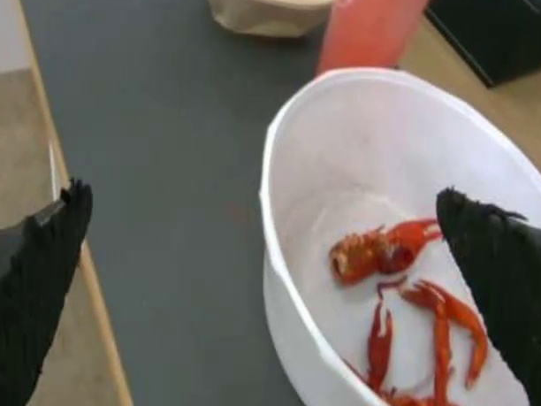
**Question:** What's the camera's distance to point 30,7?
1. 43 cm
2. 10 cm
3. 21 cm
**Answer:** 1. 43 cm

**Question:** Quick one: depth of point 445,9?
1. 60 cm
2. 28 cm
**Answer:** 1. 60 cm

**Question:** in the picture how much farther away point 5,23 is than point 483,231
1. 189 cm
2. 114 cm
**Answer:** 2. 114 cm

